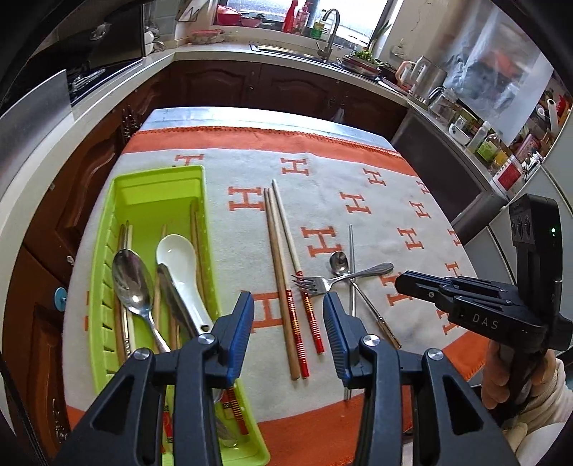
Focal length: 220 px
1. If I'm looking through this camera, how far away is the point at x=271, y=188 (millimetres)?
Roughly 301 millimetres
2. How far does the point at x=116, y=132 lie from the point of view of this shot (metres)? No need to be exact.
Roughly 0.34 metres
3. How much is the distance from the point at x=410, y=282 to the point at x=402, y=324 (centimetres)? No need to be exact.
Roughly 10 centimetres
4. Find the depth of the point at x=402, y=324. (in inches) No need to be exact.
Roughly 9 inches
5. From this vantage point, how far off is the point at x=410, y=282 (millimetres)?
Roughly 174 millimetres
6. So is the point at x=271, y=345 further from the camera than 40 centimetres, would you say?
No
